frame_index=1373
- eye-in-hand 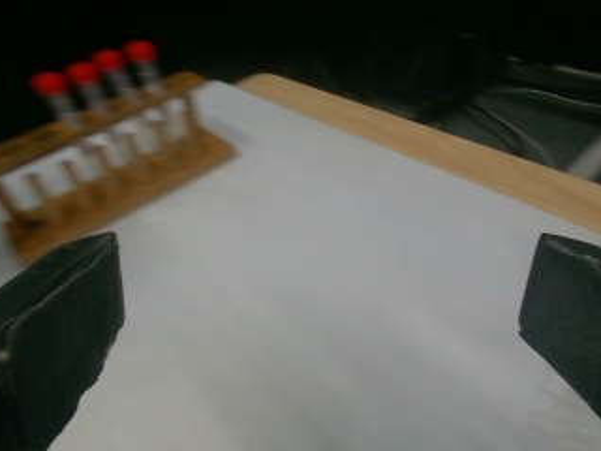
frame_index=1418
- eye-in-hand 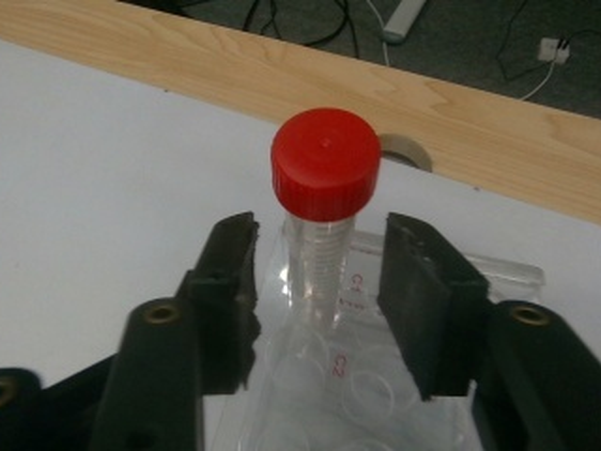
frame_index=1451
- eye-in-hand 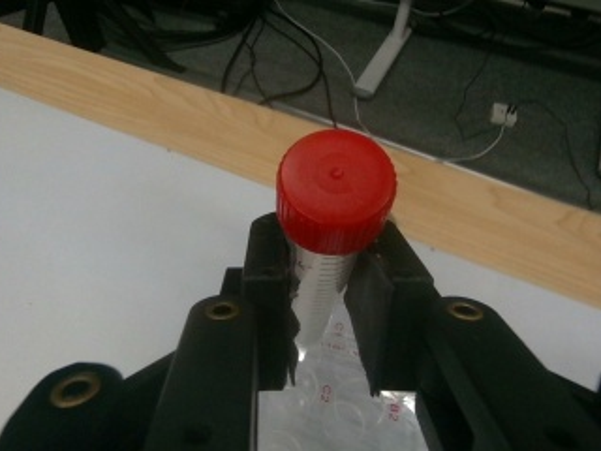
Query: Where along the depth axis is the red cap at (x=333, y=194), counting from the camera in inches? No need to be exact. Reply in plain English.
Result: Approximately 3 inches.
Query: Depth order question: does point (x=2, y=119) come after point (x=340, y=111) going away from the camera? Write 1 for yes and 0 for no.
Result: 0
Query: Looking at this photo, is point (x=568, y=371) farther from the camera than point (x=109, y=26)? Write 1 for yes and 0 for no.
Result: 0
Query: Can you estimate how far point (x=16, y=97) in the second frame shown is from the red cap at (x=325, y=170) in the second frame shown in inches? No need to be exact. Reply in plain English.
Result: Approximately 11 inches.
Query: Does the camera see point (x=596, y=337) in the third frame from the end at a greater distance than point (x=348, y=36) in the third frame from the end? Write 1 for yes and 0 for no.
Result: 0
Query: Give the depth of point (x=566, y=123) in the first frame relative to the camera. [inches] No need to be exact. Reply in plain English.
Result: That's 63 inches.
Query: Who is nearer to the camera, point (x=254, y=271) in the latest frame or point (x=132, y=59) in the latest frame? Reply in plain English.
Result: Closer: point (x=254, y=271) in the latest frame
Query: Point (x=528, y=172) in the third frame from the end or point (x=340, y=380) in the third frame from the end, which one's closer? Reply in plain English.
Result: Point (x=340, y=380) in the third frame from the end is closer to the camera.
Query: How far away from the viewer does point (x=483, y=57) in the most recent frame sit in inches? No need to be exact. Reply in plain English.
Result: I'd say 59 inches.
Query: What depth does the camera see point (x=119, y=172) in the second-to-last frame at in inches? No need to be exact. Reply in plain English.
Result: I'd say 9 inches.
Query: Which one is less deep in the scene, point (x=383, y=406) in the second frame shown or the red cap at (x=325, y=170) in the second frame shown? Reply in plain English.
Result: The red cap at (x=325, y=170) in the second frame shown is nearer.
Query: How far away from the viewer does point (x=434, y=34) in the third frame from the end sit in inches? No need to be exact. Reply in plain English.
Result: Around 55 inches.
